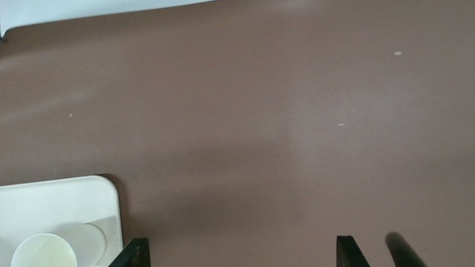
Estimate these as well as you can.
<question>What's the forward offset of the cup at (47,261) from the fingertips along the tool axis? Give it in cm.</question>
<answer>20.2 cm from the fingertips.</answer>
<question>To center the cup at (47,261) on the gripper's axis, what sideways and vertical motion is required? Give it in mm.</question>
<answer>Shift 247 mm to the left and 128 mm down.</answer>
